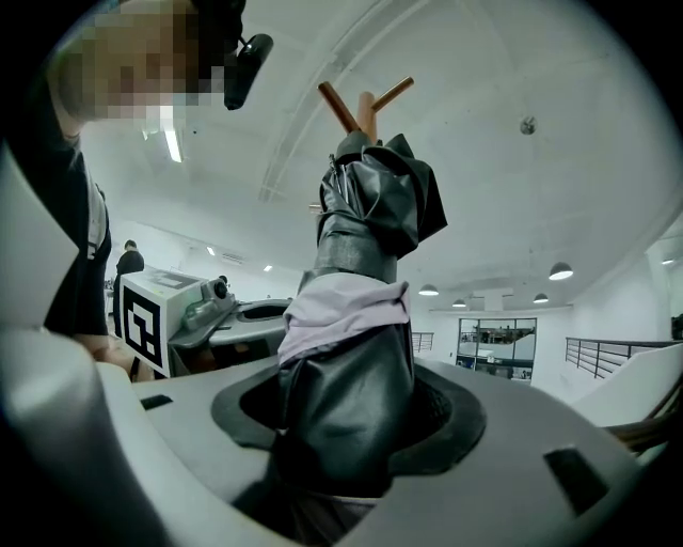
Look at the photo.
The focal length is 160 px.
Input: Let me know the depth of the spot at pixel (204, 177). Roughly is fine. Tell me briefly.
Output: Somewhere near 241 cm.
Input: Depth of the spot at pixel (252, 167) from the viewer? Roughly is fine. Tell me briefly.
Output: About 229 cm from the camera.
Input: Length of the straight line joining the spot at pixel (204, 177) and the spot at pixel (252, 167)? Roughly is fine. Tell me briefly.
Output: Best guess: 127 cm.
Input: Depth reading at the spot at pixel (265, 149)? Roughly is fine. Tell me briefly.
Output: Maybe 195 cm.
Input: Going by depth from the camera, is the spot at pixel (220, 154) the nearer one relative to the spot at pixel (224, 325)?
Output: no
Input: depth from camera for the spot at pixel (261, 229)
Roughly is fine. Tell me briefly.
Output: Depth: 409 cm.
